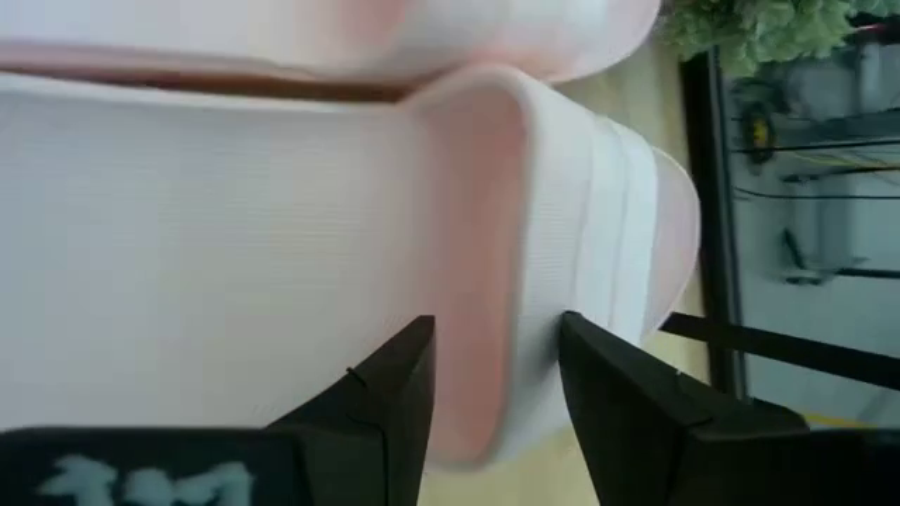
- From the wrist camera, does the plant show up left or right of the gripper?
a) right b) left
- a
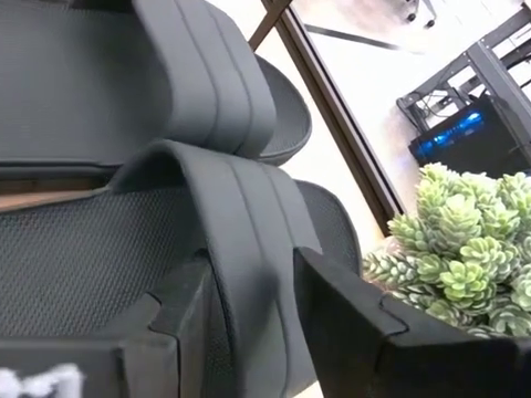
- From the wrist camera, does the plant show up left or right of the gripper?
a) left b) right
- b
